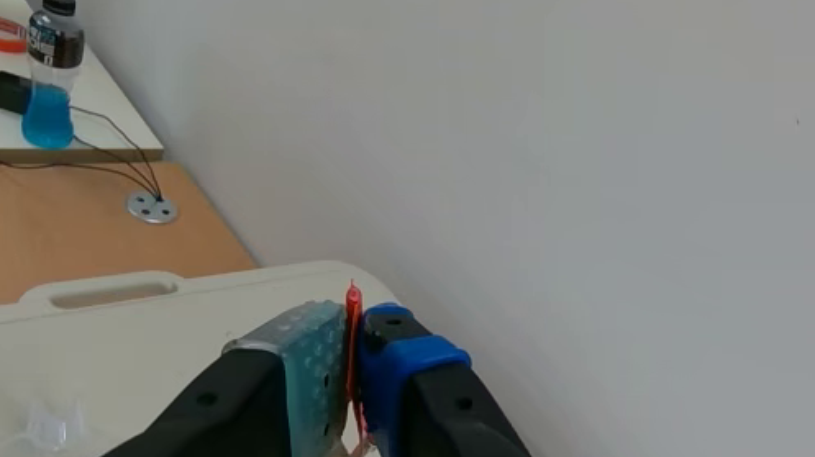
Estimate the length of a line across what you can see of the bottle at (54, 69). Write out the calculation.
Real size ≈ 6.4 cm
Opposite edges: (30, 68), (78, 71)
Apparent size = √((78 - 30)² + (71 - 68)²) = 48 px
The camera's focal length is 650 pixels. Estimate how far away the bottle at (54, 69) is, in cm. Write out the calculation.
Depth = focal length × real size / apparent size = 650 × 6.4 / 48 = 86.7 cm
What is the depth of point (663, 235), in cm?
56.2
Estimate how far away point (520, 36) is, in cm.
61.3
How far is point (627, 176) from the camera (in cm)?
57.2
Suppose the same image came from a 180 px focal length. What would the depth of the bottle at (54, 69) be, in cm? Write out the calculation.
Depth = focal length × real size / apparent size = 180 × 6.4 / 48 = 24.0 cm
